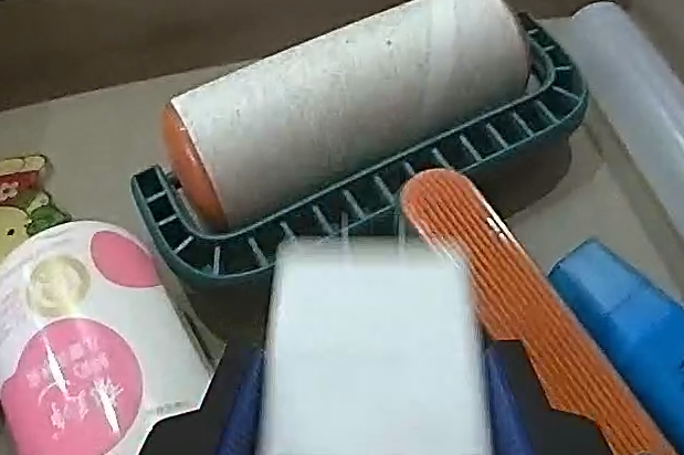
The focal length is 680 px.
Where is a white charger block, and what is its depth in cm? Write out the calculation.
Position in the image: (374, 395)
Endpoints: (264, 379), (483, 379)
Size in the image = 483 - 264 = 219 px
True size ≈ 3.3 cm
Distance from the camera = focal length · true size / size in the image = 680 · 3.3 / 219 = 10.2 cm
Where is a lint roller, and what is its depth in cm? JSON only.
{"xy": [251, 141], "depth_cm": 16.5}
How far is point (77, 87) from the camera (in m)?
0.23
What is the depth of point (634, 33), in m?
0.21
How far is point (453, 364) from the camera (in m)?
0.10
